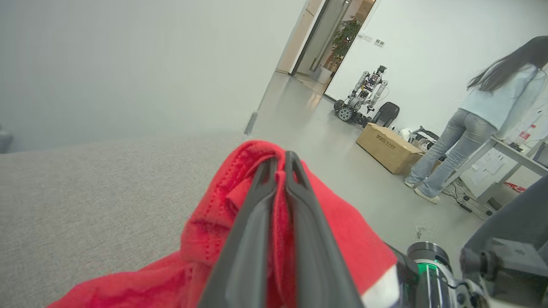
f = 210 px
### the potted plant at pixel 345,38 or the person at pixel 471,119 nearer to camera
Closer: the person

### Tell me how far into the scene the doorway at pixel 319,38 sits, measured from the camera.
I'd estimate 14.6 ft.

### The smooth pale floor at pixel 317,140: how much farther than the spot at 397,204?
1.3 ft farther.

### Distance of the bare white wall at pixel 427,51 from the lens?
Around 10.2 ft.

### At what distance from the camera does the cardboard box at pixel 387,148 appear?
7.2 ft or so.

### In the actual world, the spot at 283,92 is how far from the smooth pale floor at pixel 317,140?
About 4.5 ft, straight-line.

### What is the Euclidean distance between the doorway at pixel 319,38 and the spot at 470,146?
The distance is about 11.7 ft.

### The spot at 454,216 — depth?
Maybe 6.4 ft.

